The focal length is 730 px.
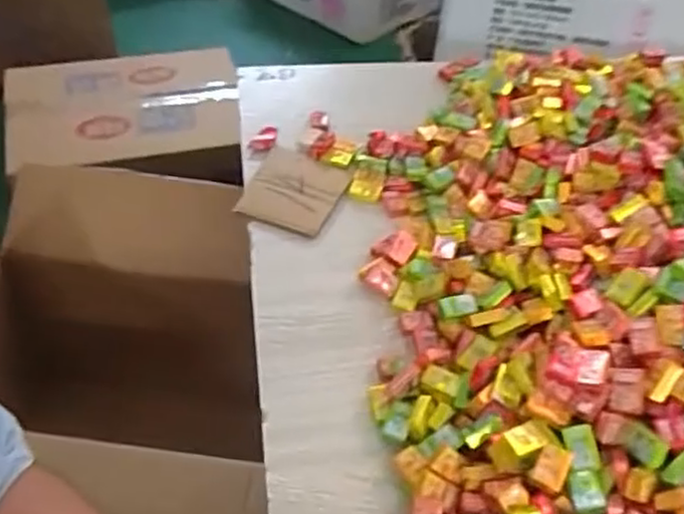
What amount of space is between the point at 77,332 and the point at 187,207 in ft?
1.050

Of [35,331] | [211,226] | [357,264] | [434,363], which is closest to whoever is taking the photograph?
[434,363]

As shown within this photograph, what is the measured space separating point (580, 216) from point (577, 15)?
0.601 meters

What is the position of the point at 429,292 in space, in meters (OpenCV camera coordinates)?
(0.066, 0.027, 0.551)

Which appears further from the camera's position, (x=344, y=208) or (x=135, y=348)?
(x=135, y=348)

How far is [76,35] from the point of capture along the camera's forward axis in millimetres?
1710

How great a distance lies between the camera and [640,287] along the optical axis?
483mm

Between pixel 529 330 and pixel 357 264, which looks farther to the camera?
pixel 357 264

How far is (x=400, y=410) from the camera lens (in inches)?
18.96

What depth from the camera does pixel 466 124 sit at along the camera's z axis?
2.235ft

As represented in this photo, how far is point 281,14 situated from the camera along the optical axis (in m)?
2.172

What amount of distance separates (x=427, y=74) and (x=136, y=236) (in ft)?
1.607

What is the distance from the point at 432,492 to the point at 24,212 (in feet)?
2.715

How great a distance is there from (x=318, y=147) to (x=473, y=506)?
359 mm

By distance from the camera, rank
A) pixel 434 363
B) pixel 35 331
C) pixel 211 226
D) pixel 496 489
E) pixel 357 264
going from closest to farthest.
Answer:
pixel 496 489
pixel 434 363
pixel 357 264
pixel 211 226
pixel 35 331

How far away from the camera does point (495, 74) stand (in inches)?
29.38

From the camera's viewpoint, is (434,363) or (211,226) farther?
(211,226)

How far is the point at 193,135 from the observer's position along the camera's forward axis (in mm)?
1255

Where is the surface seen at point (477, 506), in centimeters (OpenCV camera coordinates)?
(8.0, 14.7, 43.2)

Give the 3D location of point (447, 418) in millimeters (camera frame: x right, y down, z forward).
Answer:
(68, 104, 470)

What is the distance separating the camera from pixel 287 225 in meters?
0.613

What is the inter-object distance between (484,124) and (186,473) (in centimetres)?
49.8

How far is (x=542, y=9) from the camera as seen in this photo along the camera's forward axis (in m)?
1.051
